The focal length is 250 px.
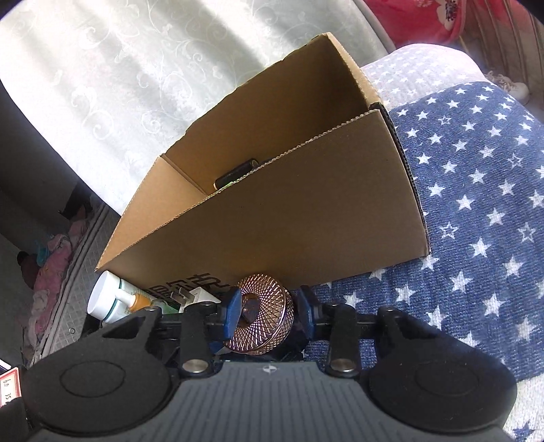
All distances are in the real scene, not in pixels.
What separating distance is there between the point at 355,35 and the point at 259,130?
0.822 meters

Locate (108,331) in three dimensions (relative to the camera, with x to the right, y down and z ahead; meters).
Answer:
(-0.053, 0.032, 0.066)

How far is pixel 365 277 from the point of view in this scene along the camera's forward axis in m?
0.168

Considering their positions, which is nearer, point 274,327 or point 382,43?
point 274,327

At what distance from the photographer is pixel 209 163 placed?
0.370m

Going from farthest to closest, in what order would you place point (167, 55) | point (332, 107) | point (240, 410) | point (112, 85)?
point (167, 55), point (112, 85), point (332, 107), point (240, 410)

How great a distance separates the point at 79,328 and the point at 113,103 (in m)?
1.636

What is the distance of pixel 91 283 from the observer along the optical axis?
152.7 centimetres

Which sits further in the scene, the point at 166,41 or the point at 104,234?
the point at 104,234

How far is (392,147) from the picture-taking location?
0.087m

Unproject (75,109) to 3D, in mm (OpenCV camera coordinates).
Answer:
(-418, -264, 381)

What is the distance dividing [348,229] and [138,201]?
11.51 inches

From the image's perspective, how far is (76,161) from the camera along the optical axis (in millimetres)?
364

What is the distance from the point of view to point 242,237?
0.145 meters

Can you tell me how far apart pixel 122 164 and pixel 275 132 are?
0.367m

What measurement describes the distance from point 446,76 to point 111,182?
0.597m

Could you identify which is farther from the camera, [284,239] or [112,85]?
[112,85]

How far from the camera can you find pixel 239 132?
12.69 inches

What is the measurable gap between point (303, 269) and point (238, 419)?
0.439 feet

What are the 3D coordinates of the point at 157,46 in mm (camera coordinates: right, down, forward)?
(-313, -519, 516)

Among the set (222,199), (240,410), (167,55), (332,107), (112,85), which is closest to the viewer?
(240,410)

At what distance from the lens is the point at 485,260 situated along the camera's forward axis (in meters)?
0.114

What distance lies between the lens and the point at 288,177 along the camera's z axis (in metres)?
0.106
